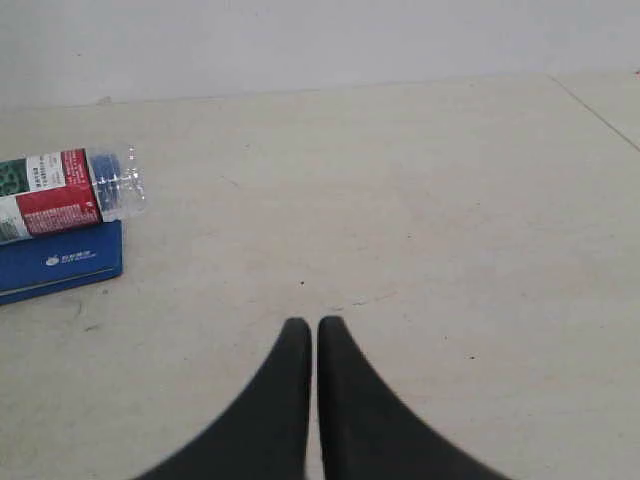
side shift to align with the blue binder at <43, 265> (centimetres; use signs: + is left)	+20
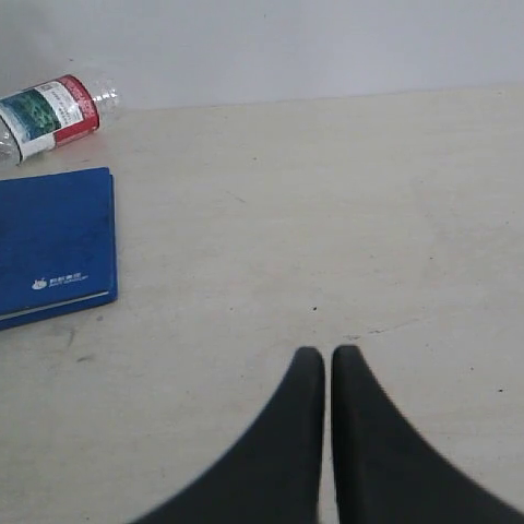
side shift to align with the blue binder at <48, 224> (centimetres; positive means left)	+22
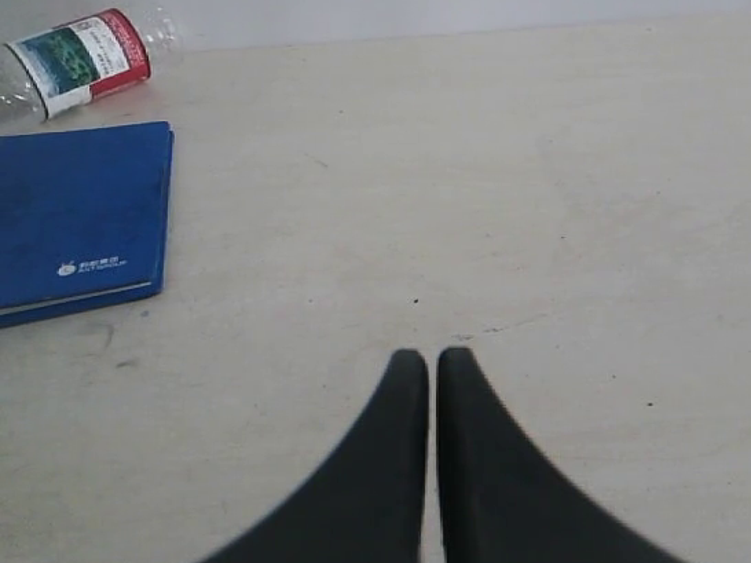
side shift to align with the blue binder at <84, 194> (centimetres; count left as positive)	+22
